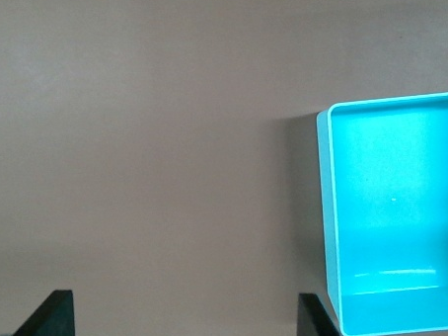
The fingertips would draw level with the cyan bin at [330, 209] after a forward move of 14.6 inches.
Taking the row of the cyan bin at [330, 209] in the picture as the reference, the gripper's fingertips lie below it.
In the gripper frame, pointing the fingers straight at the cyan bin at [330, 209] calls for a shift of 7.0 inches right and 2.1 inches down.
